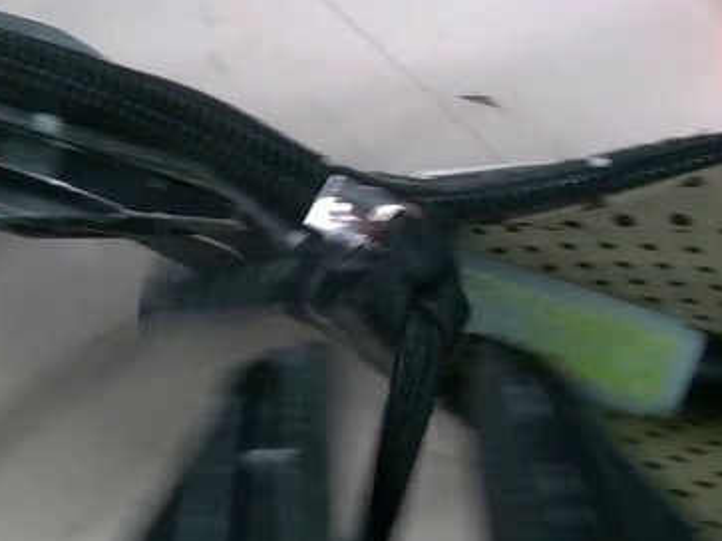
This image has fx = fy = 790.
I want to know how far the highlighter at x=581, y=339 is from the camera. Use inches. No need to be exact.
I'd say 6 in.

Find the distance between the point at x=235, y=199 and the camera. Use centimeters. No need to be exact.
Close to 10 cm.

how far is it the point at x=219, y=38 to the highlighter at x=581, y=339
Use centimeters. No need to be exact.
About 20 cm apart.

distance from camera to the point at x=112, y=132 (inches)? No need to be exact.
It's roughly 4 in from the lens.

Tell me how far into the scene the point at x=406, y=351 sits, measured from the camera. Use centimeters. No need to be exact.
About 9 cm.

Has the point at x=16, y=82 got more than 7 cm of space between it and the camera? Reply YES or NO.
YES

